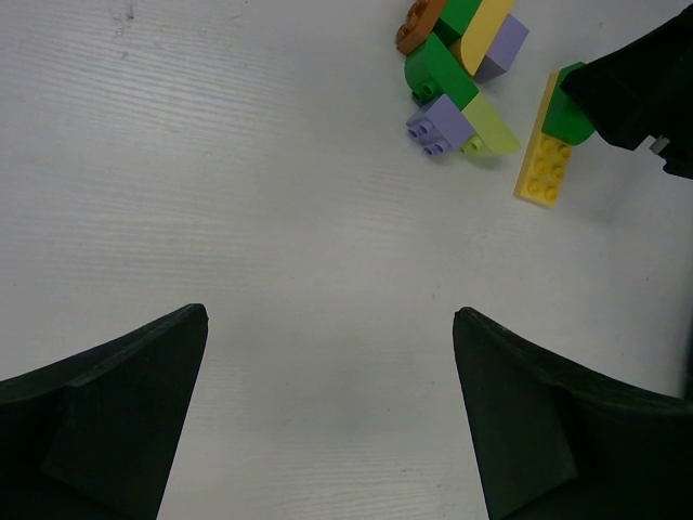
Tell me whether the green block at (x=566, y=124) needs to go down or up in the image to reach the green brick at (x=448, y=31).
up
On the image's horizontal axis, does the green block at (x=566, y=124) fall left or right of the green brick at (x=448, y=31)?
right
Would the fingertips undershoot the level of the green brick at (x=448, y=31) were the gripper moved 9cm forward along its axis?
yep
